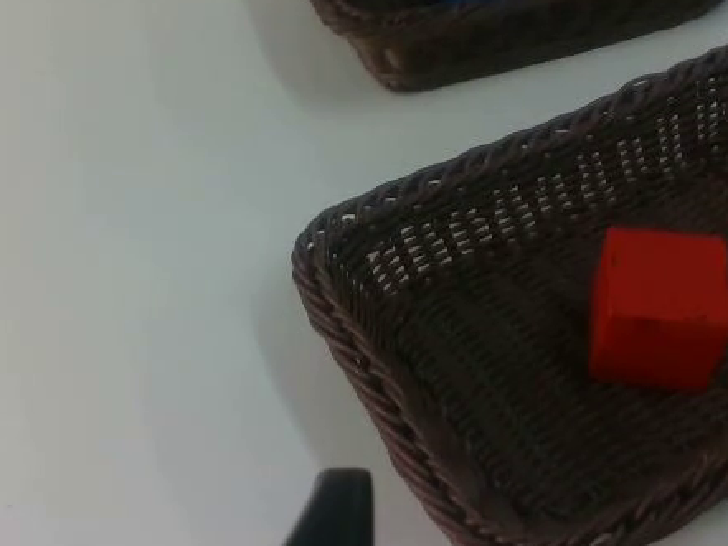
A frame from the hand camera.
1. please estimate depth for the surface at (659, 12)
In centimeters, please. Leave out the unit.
60.1
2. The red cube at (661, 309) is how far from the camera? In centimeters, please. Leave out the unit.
41.4
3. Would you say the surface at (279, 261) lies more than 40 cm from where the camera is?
yes
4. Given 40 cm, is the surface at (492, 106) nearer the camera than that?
no
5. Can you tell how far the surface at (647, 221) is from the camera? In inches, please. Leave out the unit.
20.1
